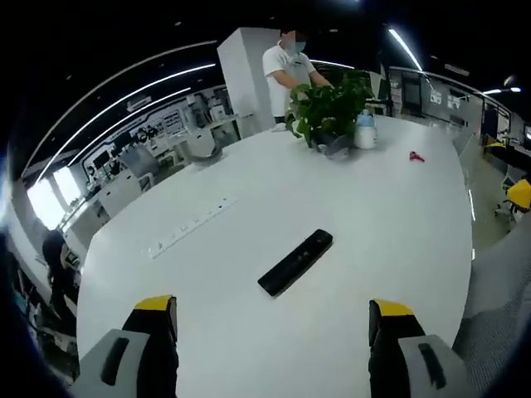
<question>If the black remote control tows the white power strip behind it, which way is the pair heading in the image, right or left?
A: right
B: left</question>
<answer>A</answer>
<question>After rotating the image 180 degrees, is the white power strip on the left or right of the potted green plant?
A: left
B: right</question>
<answer>B</answer>
<question>Suppose a depth-based mist overlay is applied to the picture. Which of the white power strip or the black remote control would be hidden less by the mist?
A: the black remote control
B: the white power strip</question>
<answer>A</answer>
<question>Moving the white spray bottle @ <366, 131> which way, right or left, would make it more off-centre in the picture?
A: right
B: left</question>
<answer>A</answer>
<question>A shout from the camera bounces off each object. Which of the black remote control or the white spray bottle @ <366, 131> sends its echo back quicker?
A: the black remote control
B: the white spray bottle</question>
<answer>A</answer>
